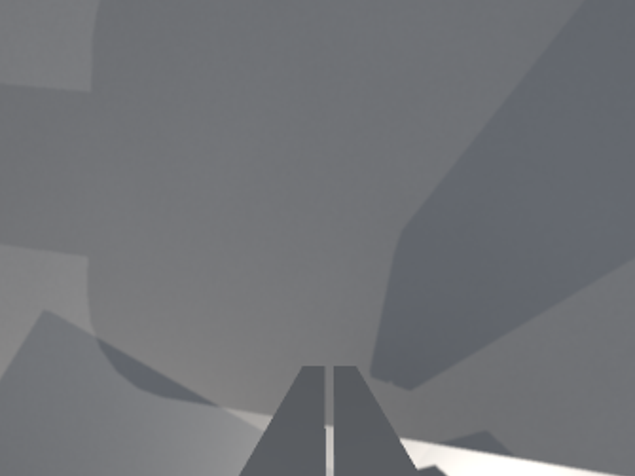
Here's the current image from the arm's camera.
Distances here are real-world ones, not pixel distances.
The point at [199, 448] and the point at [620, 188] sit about 6.6 centimetres from each other.
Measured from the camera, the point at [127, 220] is 10.5 centimetres away.
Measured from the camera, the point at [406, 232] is 9.7 centimetres away.
